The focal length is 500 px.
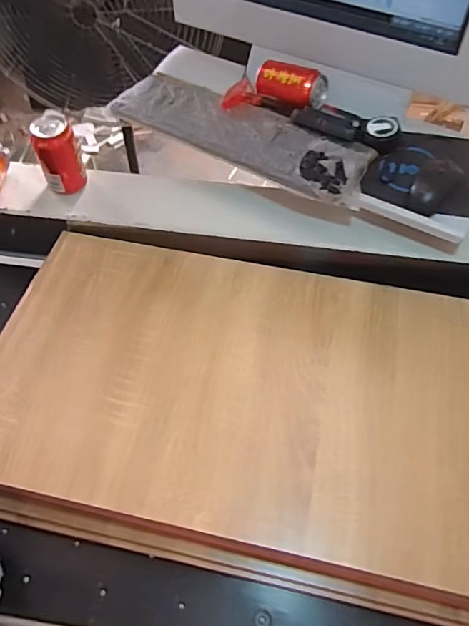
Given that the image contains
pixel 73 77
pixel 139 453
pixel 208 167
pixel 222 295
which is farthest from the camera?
pixel 208 167

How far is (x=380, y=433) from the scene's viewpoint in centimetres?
62.3

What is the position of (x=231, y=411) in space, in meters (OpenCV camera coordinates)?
(-0.004, 0.127, 0.641)

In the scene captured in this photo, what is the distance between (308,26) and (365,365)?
2.219 feet

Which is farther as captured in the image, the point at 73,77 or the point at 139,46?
the point at 73,77

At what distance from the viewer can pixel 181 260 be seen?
78.7 cm

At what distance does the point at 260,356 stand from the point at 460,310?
304 mm

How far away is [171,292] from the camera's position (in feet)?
2.465

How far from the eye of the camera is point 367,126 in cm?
79.2

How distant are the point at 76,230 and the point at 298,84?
43.3cm

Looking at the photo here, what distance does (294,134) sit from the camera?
31.49 inches

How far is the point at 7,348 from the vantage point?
697 millimetres

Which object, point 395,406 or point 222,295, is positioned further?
point 222,295

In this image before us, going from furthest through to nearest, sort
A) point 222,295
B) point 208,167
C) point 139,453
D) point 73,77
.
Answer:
point 208,167
point 73,77
point 222,295
point 139,453

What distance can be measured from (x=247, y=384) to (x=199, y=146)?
39.0cm

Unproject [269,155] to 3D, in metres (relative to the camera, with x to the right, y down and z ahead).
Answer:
(0.053, -0.243, 0.770)

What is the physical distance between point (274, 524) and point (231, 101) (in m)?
0.648

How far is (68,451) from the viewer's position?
0.614 m

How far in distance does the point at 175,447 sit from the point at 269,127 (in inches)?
20.59

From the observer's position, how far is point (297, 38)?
967mm

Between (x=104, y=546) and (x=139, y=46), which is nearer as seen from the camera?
(x=104, y=546)

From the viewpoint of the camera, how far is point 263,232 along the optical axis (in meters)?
0.823

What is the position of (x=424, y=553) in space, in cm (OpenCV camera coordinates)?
(20.8, 26.4, 54.9)
